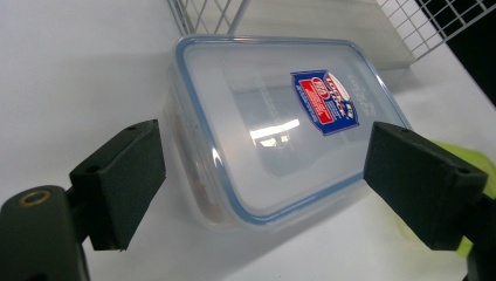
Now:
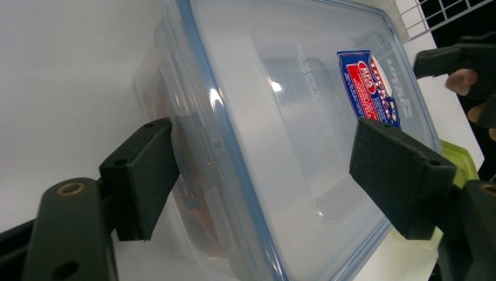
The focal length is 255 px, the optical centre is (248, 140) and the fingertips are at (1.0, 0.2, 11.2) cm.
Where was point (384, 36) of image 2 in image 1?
[349, 59]
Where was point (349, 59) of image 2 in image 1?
[302, 76]
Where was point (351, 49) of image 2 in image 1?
[306, 70]
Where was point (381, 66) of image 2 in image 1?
[340, 80]
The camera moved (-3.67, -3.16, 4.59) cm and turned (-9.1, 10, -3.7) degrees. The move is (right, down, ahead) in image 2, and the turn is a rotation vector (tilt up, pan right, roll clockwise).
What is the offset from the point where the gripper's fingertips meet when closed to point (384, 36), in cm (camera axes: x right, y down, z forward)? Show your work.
In image 1: (349, 59)
Lens distortion: small
With the camera's turn undone = (349, 59) rotated by (9.1, -10, 3.7) degrees = (311, 23)
Parallax in x = 311 - 384 = -73 px
Pixels from centre = 311 - 248 = 63 px
Depth = (focal length · move right - pixels from centre · move ahead) / parallax = (255 · (-3.67) - 63 · 4.59) / (-73) = (-935.85 - 289.17) / (-73) = -1225.02 / (-73) = 16.8 cm
Right of the camera = (x - centre x) · depth / focal length = (384 - 248) · 16.8 / 255 = 9.0 cm
Down from the camera = (y - centre y) · depth / focal length = (36 - 140) · 16.8 / 255 = -6.9 cm
From the fingertips = (right, down, depth) - fingertips = (9.0, -6.9, 16.8) - (1.0, 0.2, 11.2) = (8.0, -7.1, 5.6) cm
Is that point where the fingertips would close? no
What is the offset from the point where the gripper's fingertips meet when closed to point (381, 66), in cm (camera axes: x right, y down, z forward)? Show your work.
In image 1: (340, 80)
Lens distortion: small
With the camera's turn undone = (340, 80) rotated by (9.1, -10, 3.7) degrees = (300, 44)
Parallax in x = 300 - 381 = -81 px
Pixels from centre = 300 - 248 = 52 px
Depth = (focal length · move right - pixels from centre · move ahead) / parallax = (255 · (-3.67) - 52 · 4.59) / (-81) = (-935.85 - 238.68) / (-81) = -1174.53 / (-81) = 14.5 cm
Right of the camera = (x - centre x) · depth / focal length = (381 - 248) · 14.5 / 255 = 7.6 cm
Down from the camera = (y - centre y) · depth / focal length = (66 - 140) · 14.5 / 255 = -4.2 cm
From the fingertips = (right, down, depth) - fingertips = (7.6, -4.2, 14.5) - (1.0, 0.2, 11.2) = (6.6, -4.4, 3.3) cm
Is that point where the fingertips would close? no
